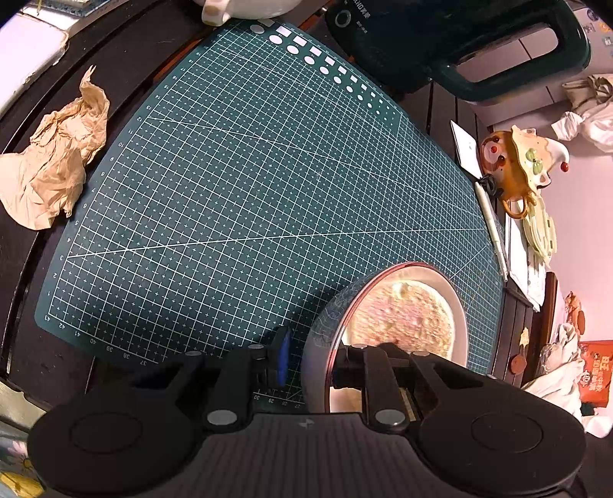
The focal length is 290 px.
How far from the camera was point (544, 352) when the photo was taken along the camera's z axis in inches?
20.66

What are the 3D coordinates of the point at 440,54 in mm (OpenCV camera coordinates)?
(125, -200, 189)

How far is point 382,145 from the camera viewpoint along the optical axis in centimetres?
22.6

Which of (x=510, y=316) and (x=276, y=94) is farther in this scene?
(x=510, y=316)

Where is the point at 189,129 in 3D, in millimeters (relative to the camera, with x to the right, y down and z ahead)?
(-69, -82, 144)

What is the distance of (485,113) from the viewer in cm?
133.8

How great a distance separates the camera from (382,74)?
0.767ft

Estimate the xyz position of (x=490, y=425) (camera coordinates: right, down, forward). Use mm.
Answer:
(43, 36, 48)

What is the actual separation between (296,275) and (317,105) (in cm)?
13.1

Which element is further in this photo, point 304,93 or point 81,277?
point 304,93

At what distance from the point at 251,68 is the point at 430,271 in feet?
0.596

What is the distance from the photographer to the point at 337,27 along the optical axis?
0.681 feet

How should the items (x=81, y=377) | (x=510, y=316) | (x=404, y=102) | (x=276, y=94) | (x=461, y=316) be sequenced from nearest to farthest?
(x=81, y=377) → (x=461, y=316) → (x=276, y=94) → (x=404, y=102) → (x=510, y=316)

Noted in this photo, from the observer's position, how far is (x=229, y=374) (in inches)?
3.09

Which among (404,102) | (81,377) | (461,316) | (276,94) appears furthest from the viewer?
(404,102)

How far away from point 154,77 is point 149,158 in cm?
6.7

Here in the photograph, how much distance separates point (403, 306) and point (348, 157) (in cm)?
12.3

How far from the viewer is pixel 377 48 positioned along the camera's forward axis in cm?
20.7

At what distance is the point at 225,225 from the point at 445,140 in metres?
0.290

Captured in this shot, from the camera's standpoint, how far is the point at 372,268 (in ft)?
0.675

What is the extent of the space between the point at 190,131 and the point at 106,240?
3.08 inches

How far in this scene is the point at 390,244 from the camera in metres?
0.217

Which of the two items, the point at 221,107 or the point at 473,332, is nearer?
the point at 221,107
